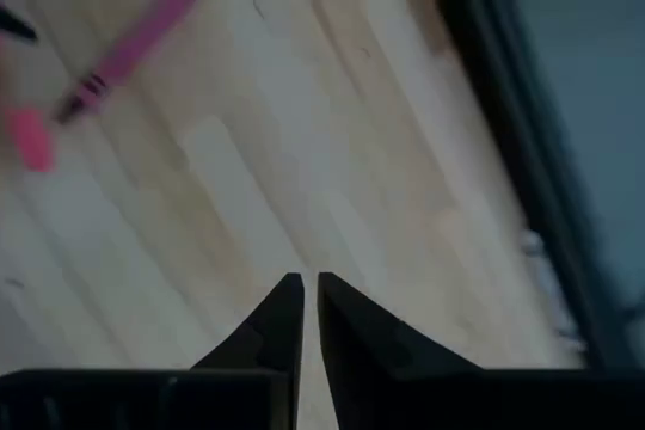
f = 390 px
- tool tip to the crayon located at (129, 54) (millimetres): 129
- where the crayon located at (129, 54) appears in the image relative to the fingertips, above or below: above
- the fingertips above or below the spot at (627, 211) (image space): below
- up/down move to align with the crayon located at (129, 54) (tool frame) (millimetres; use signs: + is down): -63
